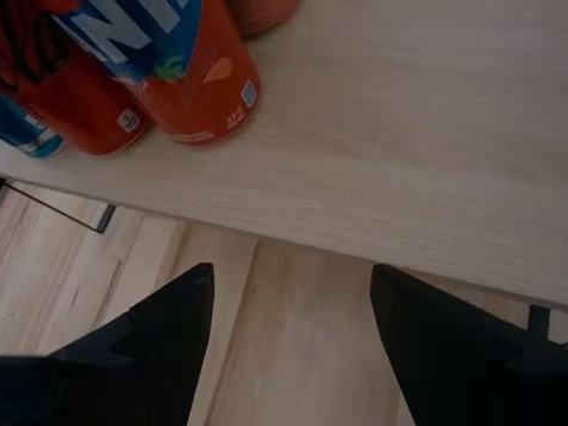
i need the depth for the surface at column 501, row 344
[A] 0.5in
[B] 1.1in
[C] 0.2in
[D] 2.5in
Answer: D
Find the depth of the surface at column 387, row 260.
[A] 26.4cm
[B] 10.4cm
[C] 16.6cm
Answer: C
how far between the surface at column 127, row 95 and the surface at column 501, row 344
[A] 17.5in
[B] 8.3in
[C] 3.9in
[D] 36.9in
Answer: B
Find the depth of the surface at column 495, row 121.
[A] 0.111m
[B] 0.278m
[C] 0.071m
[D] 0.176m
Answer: D
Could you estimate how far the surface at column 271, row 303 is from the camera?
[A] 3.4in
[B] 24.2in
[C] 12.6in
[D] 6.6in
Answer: C
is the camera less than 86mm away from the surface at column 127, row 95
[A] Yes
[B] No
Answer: B
